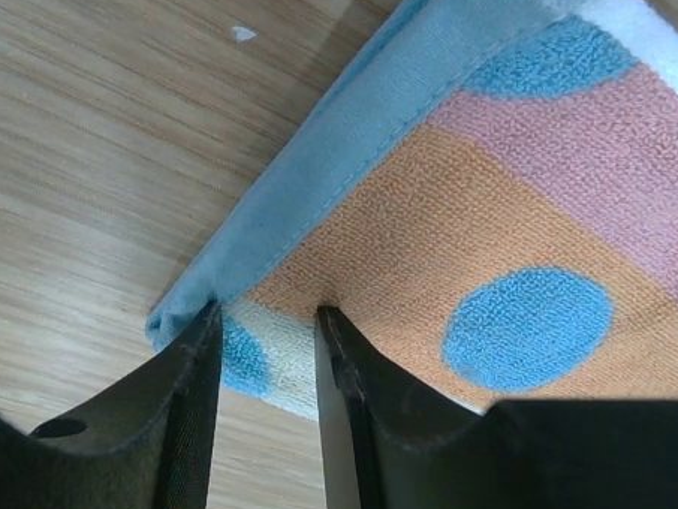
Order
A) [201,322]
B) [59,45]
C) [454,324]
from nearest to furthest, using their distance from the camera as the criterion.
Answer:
[59,45] < [201,322] < [454,324]

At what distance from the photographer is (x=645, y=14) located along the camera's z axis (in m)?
0.108

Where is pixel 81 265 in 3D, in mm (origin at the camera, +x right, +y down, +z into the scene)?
(-62, 3, 136)

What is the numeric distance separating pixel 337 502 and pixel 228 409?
0.299ft

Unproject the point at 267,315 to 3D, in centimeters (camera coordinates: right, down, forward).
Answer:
(-1.8, 1.5, 14.8)

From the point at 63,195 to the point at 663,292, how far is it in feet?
0.478

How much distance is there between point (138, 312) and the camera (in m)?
0.148

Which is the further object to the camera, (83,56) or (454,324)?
(454,324)

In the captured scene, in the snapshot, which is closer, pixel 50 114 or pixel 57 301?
pixel 50 114

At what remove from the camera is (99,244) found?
0.132 metres

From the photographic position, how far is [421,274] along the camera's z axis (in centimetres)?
14.4

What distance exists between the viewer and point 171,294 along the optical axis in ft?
0.469

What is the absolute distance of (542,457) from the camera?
0.113 feet

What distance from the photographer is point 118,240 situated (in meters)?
0.132

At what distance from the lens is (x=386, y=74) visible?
10.7cm

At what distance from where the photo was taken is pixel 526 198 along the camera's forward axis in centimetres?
13.2

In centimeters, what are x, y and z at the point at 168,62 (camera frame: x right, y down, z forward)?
(-3.2, -3.6, 10.6)

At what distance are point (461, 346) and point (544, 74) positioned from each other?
78mm

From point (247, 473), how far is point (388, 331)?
0.293ft

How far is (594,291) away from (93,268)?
124mm

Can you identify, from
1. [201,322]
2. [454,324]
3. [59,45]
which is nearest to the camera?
[59,45]

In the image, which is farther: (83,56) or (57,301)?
(57,301)

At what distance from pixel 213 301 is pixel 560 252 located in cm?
8.3
